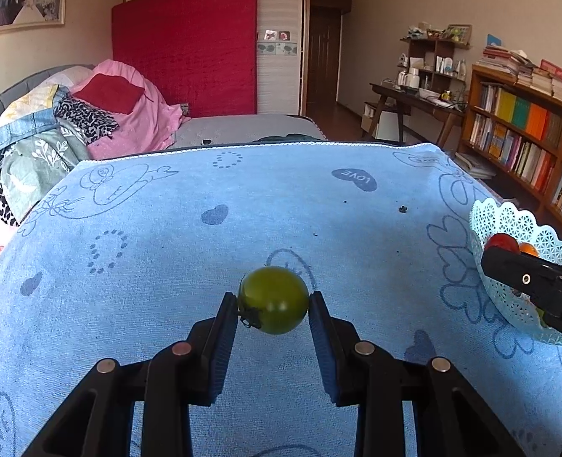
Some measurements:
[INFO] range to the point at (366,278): 0.22 m
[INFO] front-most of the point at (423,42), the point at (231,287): the point at (231,287)
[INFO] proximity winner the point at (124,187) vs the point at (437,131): the point at (124,187)
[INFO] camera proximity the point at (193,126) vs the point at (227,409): the point at (227,409)
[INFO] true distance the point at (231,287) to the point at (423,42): 2.72 m
